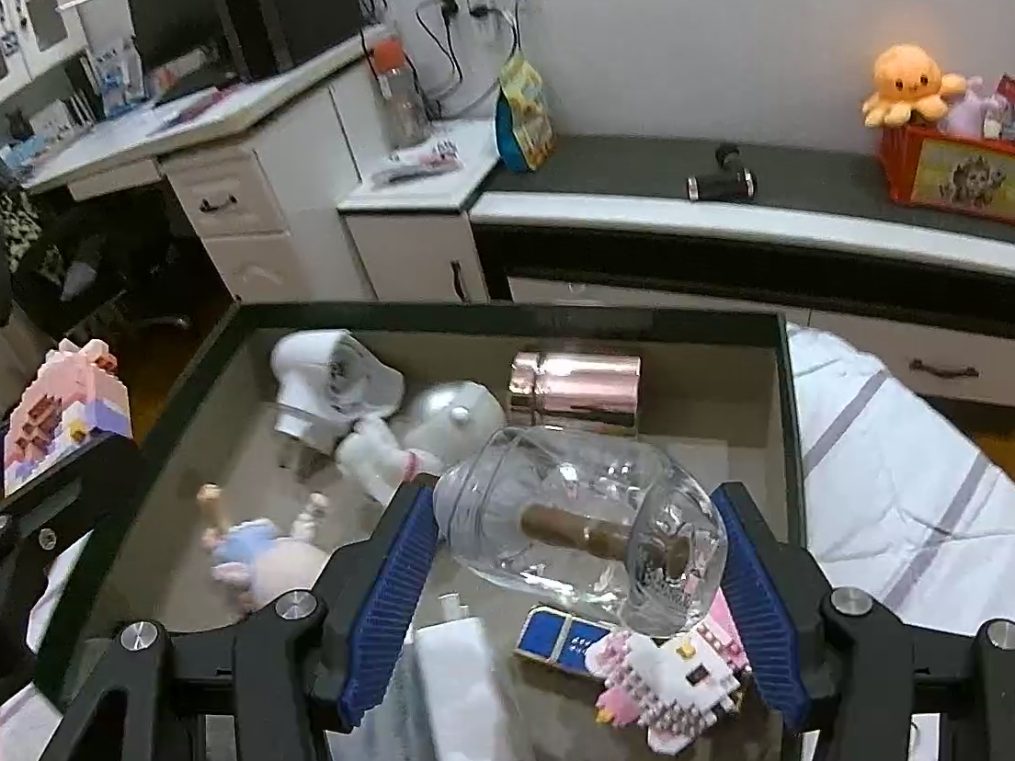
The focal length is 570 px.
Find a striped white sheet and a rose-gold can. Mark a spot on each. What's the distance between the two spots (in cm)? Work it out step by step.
Striped white sheet: at (929, 514), depth: about 19.5 cm
Rose-gold can: at (575, 390), depth: about 21.7 cm
Offset across the image: about 15.7 cm
Depth offset = 21.7 - 19.5 = 2.2 cm
Distance = sqrt(offset across the image^2 + depth offset^2) = sqrt(15.7^2 + 2.2^2) = 15.9 cm
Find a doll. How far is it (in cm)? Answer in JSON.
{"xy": [268, 546], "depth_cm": 18.7}
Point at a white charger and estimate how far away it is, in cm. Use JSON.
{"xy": [470, 698], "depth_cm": 13.9}
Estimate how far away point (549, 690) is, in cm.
17.3
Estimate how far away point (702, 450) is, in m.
0.239
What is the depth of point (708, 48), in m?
1.020
